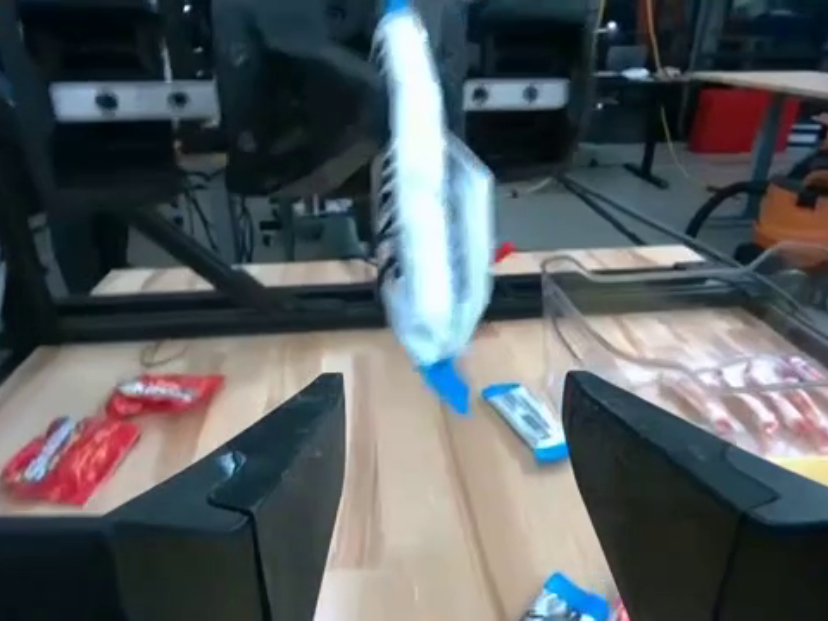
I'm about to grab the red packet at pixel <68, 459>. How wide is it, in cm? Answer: Something like 7.3 cm.
